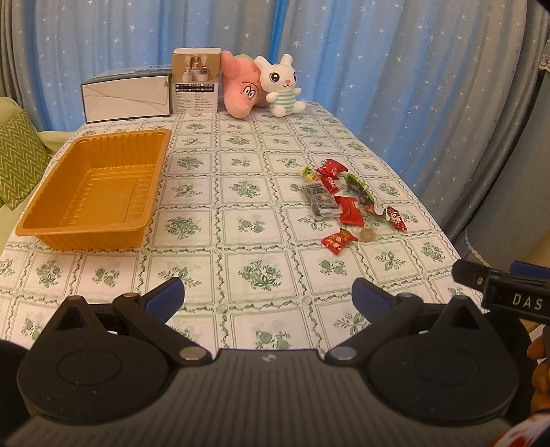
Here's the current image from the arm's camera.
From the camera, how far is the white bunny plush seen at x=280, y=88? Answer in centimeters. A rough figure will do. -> 65 cm
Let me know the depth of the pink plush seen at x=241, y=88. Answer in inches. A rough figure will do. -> 26 in
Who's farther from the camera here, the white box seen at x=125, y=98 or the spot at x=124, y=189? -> The white box seen at x=125, y=98
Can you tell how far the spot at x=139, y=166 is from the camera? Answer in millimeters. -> 454 mm
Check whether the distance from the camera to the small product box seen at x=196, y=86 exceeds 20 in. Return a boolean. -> True
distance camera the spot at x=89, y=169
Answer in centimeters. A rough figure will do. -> 42 cm
